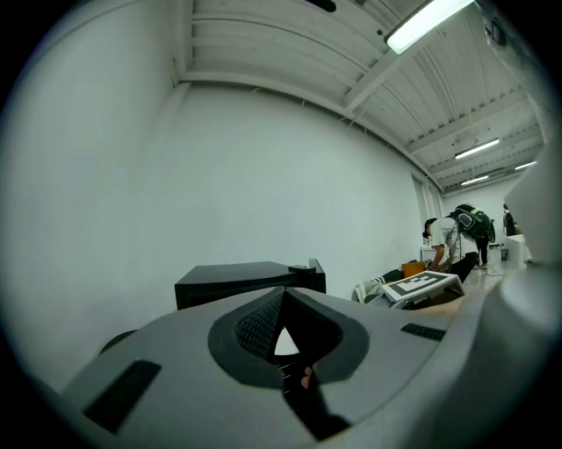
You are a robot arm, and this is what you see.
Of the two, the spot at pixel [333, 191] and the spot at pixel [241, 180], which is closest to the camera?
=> spot at pixel [241, 180]
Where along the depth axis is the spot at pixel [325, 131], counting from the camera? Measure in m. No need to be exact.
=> 1.3
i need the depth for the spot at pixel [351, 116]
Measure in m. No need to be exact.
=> 1.3
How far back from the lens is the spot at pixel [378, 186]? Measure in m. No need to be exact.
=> 1.5
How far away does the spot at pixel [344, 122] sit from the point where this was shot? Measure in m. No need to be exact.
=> 1.4
